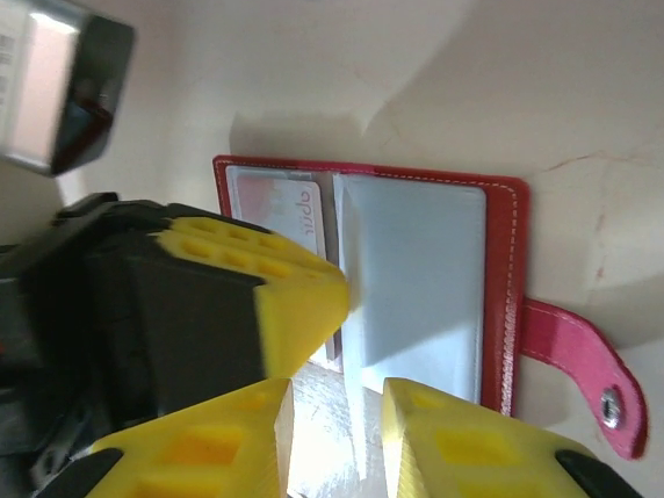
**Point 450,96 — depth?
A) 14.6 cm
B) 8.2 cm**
A

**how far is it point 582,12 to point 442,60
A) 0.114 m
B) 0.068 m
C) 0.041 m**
C

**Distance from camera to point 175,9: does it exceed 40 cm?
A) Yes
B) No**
B

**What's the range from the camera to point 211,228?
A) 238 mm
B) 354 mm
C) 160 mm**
C

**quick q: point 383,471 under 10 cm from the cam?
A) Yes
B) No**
B

